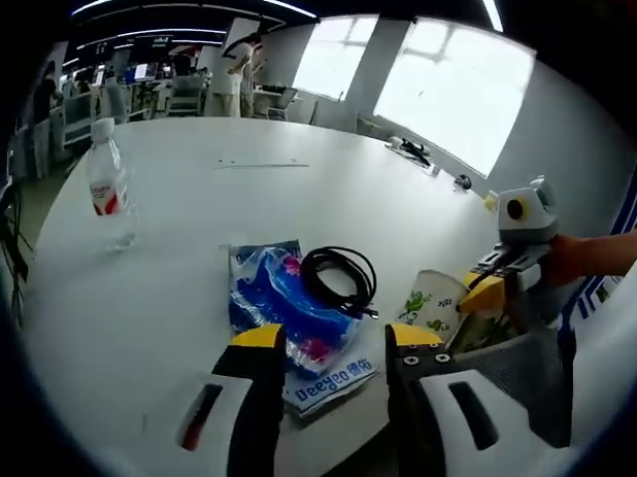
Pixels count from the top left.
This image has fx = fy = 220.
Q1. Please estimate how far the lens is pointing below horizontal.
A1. 37 degrees

